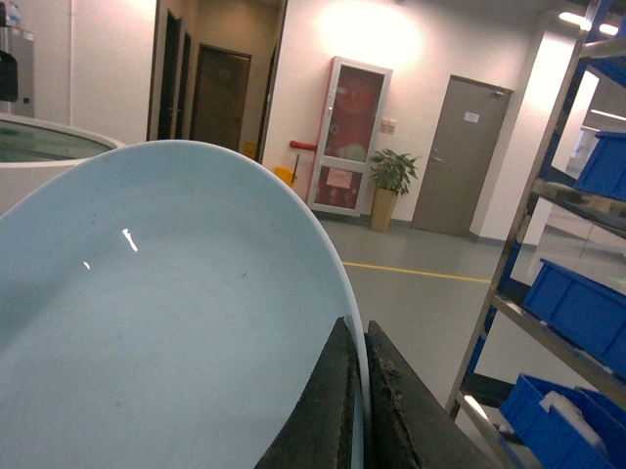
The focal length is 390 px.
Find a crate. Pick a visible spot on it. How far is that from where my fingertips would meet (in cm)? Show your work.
Where the fingertips would meet: pixel (353, 332), depth: about 10.1 cm
Crate: pixel (585, 310), depth: about 112.9 cm
Ahead = object depth - fingertip depth = 112.9 - 10.1 = 102.8 cm
Right of the fingertips: about 76.4 cm
Down from the fingertips: about 17.1 cm
Distance = sqrt(ahead^2 + right^2 + down^2) = sqrt(102.8^2 + 76.4^2 + 17.1^2) = 129.2 cm
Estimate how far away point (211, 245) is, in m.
0.14
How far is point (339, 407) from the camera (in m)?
0.07
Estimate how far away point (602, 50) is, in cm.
114.6
